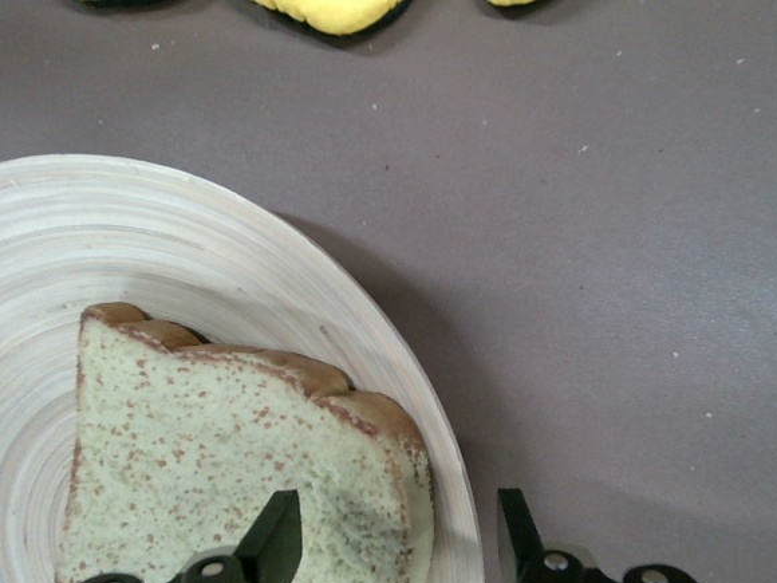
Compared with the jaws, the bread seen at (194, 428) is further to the left in the image.
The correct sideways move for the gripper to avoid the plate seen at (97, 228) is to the right.
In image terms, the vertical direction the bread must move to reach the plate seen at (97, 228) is up.
